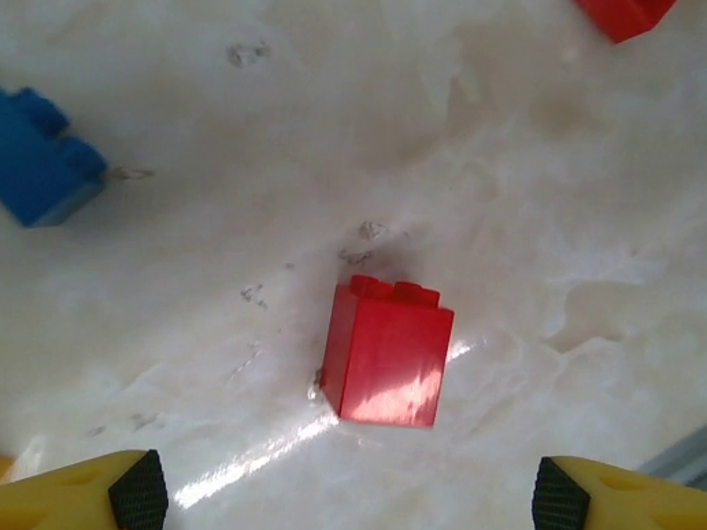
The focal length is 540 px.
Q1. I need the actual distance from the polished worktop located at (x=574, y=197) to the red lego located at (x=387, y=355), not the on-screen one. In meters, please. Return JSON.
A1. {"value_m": 0.103}

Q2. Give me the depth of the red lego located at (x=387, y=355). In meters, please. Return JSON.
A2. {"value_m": 0.163}

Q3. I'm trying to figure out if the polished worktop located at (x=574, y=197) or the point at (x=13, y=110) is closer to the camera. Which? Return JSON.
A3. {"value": "point at (x=13, y=110)"}

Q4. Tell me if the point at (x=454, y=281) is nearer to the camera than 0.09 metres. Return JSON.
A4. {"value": false}

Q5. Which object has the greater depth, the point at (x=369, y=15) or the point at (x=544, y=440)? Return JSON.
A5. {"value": "point at (x=544, y=440)"}

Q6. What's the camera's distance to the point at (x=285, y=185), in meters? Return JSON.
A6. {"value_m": 0.182}

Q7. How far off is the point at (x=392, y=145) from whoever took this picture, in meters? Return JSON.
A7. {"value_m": 0.189}

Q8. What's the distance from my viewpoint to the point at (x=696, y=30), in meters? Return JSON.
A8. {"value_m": 0.214}

